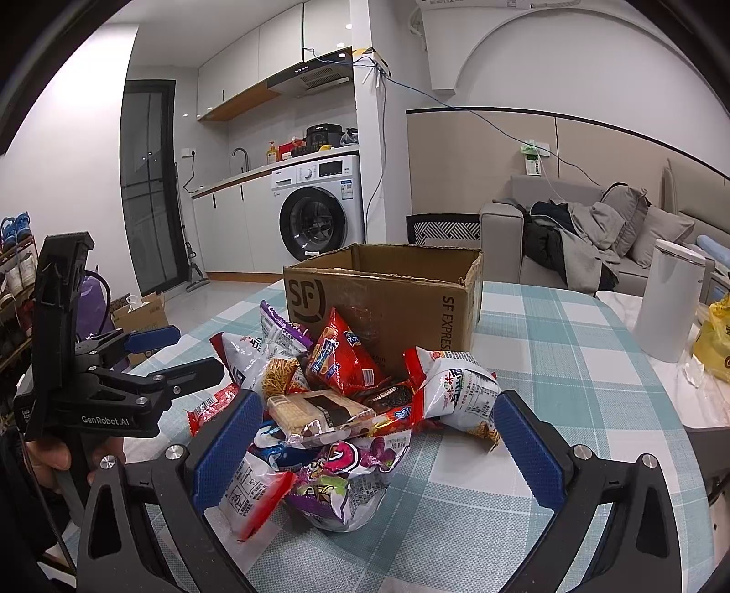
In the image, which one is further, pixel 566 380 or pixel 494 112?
pixel 494 112

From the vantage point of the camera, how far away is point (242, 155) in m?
2.352

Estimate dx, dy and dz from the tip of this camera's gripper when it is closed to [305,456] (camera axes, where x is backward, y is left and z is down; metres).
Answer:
(-0.039, 0.050, 0.060)

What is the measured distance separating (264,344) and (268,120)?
2847 mm

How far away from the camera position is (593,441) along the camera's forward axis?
7.14 inches

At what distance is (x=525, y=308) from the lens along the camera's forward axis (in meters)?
0.442

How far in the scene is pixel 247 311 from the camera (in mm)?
511

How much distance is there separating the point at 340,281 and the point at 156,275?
285.6 cm

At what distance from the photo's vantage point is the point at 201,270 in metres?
2.525

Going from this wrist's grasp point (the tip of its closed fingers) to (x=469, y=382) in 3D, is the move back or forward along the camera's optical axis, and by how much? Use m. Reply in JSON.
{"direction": "forward", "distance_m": 0.072}

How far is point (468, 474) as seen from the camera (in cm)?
18.7

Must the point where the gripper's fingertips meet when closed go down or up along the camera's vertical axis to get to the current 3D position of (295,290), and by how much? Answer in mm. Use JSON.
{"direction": "up", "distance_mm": 65}

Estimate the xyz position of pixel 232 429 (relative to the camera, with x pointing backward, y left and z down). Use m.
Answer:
(-0.078, 0.048, 0.038)

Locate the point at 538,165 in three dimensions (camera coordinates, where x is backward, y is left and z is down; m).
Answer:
(-1.630, -1.209, -1.123)

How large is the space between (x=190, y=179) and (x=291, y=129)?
3.887ft

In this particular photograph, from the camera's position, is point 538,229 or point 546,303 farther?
point 538,229

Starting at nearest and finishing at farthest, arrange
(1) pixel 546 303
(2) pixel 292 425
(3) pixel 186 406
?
(2) pixel 292 425 < (3) pixel 186 406 < (1) pixel 546 303

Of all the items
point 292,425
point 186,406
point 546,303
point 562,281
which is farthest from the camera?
point 562,281

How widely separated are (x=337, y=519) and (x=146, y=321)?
1674 millimetres

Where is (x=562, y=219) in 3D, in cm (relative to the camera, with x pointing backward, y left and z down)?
(-118.3, -98.0, -50.8)

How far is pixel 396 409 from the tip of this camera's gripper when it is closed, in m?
0.101

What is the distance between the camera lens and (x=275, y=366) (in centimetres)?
22.9

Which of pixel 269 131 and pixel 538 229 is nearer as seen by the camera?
pixel 538 229

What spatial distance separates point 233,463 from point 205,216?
291.9cm

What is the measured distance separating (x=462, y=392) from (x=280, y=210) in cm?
196.9

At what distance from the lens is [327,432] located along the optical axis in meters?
0.171

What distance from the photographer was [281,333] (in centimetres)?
29.0
